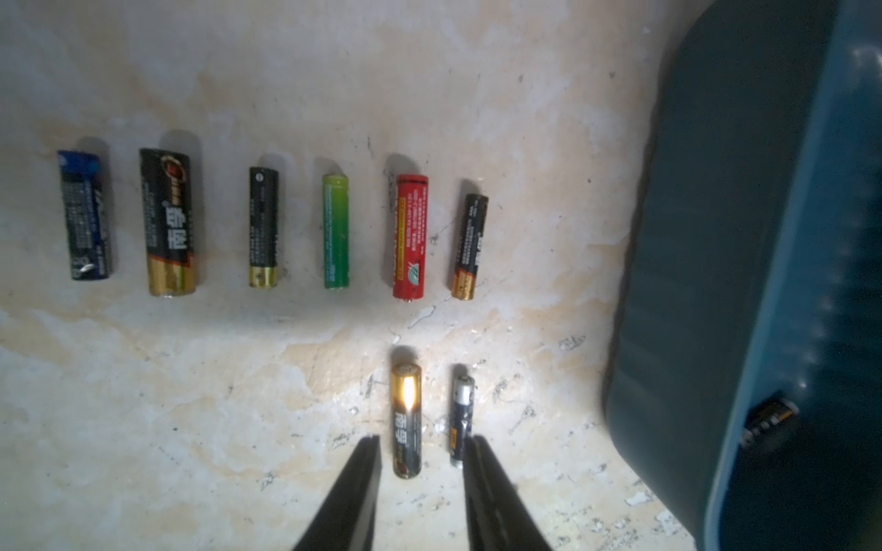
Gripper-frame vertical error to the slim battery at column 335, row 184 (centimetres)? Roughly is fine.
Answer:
6 cm up.
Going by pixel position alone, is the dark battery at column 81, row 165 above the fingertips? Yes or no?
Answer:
Yes.
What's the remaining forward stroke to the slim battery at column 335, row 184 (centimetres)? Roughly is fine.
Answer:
Roughly 6 cm.
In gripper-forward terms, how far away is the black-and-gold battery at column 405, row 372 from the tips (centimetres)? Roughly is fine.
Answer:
Roughly 4 cm.
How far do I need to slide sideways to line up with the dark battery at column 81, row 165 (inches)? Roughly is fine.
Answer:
5 in to the left.
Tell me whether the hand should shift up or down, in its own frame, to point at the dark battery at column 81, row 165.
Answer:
Up.
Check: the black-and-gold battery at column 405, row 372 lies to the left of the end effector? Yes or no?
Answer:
Yes.
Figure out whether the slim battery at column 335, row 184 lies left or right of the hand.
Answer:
Left.
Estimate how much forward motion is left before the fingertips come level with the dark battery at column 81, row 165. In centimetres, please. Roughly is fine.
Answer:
Roughly 5 cm.
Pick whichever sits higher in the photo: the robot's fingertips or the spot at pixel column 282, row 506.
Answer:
The robot's fingertips.
